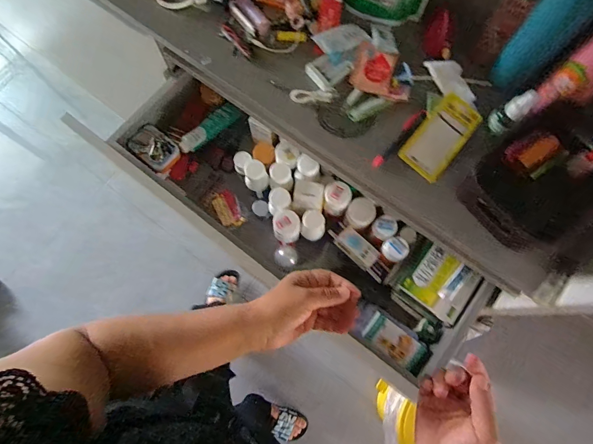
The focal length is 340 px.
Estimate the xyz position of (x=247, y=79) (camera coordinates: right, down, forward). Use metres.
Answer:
(-0.085, -0.245, 0.576)

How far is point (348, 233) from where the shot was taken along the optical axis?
2.157 feet

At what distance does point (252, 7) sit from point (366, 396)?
4.037 ft

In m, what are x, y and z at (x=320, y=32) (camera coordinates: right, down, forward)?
(0.038, -0.316, 0.561)

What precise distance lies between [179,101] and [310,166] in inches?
13.61

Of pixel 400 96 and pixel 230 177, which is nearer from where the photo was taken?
pixel 400 96

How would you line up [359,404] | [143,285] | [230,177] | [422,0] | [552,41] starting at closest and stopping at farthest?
[552,41]
[422,0]
[230,177]
[359,404]
[143,285]

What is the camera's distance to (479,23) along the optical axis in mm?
517

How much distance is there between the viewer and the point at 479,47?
1.746 ft

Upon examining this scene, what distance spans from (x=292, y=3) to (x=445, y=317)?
0.596 metres

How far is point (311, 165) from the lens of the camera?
2.097 feet

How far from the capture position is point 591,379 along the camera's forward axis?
44.7 cm

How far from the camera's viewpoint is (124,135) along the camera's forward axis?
68.7 cm

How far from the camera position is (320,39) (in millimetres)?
555

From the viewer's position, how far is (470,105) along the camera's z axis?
536 mm

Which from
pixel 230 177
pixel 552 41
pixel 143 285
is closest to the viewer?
pixel 552 41

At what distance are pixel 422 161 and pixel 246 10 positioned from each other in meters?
0.389

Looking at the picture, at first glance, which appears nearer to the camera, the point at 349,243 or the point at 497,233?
the point at 497,233

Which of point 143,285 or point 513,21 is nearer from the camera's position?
point 513,21

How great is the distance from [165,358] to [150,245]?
131.5 cm

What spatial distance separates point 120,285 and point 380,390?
1190 millimetres

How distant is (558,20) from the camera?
452mm

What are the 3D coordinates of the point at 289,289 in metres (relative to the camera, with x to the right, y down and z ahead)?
(-0.008, 0.076, 0.379)
